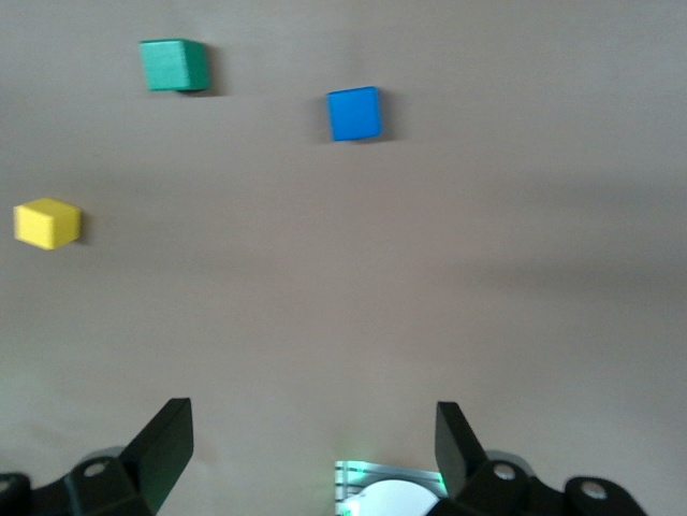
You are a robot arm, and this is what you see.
how much do we shift the wrist sideways to center the fingers on the blue block at (354, 108) -> right: 2.2 centimeters
What vertical jog, in the tool frame, puts the fingertips in line with the blue block at (354, 108)? -> up: 18.4 centimeters
The blue block at (354, 108): how far in front of the fingers, along the direction the hand points? -> 28.6 centimeters
